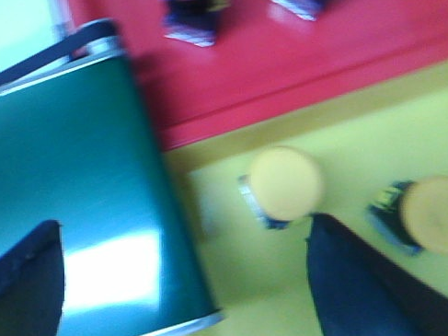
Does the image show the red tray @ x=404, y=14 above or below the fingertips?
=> The red tray @ x=404, y=14 appears above the fingertips in the image.
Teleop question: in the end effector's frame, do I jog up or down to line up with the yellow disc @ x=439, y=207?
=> The gripper should go down.
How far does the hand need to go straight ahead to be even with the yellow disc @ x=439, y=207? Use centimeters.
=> About 9.8 centimeters.
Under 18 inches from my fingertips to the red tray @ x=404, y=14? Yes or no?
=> yes
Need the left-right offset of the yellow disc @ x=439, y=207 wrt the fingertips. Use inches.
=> It comes to 4.8 inches right.
